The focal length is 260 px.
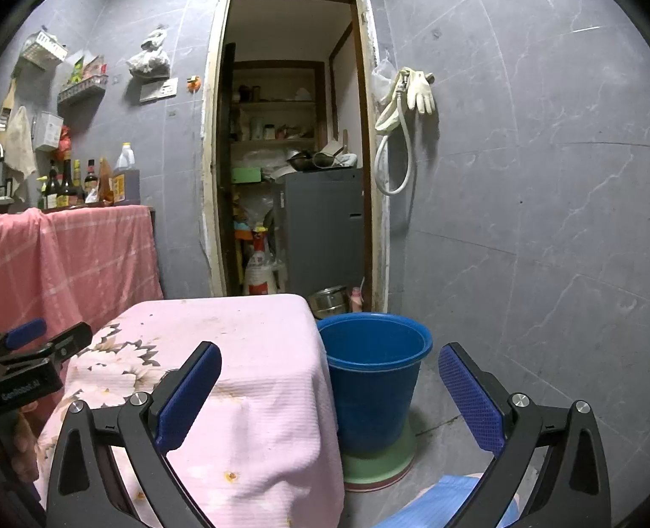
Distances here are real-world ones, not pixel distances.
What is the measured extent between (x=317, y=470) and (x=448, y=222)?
0.841 meters

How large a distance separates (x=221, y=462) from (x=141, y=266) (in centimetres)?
72.4

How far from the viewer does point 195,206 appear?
0.891m

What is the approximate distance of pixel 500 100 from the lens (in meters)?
0.493

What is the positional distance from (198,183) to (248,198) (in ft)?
3.933

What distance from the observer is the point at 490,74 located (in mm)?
488

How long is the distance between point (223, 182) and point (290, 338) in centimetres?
155.7

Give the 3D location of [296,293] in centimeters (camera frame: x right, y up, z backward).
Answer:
(-16.1, -16.5, -145.8)

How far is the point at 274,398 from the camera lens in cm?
27.8

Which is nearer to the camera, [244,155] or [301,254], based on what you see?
[301,254]

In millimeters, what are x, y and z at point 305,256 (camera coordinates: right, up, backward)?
(-106, 42, -1429)

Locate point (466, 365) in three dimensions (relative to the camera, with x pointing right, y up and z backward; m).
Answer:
(0.055, -0.040, -0.085)

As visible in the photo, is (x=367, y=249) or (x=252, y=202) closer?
(x=367, y=249)

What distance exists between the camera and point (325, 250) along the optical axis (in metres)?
1.454

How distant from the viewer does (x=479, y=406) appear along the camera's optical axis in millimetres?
69

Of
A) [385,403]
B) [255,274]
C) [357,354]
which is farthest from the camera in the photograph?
[255,274]

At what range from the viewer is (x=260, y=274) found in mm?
1900

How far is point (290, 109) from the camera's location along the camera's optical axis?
204.9 centimetres

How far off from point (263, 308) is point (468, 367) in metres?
0.477

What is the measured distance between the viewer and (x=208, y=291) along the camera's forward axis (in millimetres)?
973

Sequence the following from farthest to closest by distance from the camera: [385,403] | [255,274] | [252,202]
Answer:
[252,202] > [255,274] > [385,403]

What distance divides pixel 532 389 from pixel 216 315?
817 millimetres

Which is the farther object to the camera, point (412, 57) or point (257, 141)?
point (257, 141)
